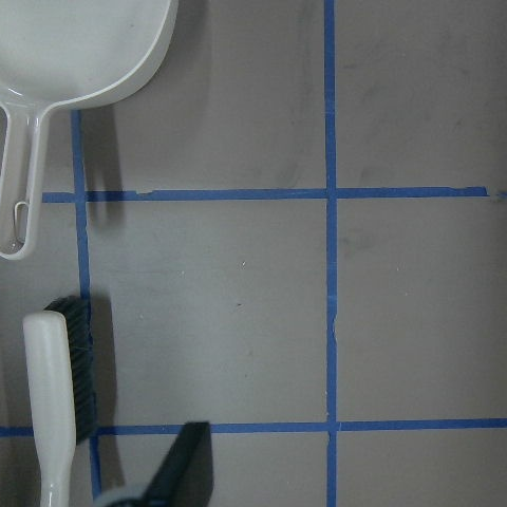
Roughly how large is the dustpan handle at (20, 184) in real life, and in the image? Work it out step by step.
True size ≈ 12.6 cm
Opposite edges: (13, 259), (28, 108)
Apparent size = √((28 - 13)² + (259 - 108)²) = 152 px
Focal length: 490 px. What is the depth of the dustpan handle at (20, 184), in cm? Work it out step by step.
Depth = focal length × true size / apparent size = 490 × 12.6 / 152 = 40.6 cm
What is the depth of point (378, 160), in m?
0.477
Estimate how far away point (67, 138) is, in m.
0.469
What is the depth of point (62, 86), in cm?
46.1
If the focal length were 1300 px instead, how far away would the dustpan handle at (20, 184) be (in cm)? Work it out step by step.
Depth = focal length × true size / apparent size = 1300 × 12.6 / 152 = 107.8 cm
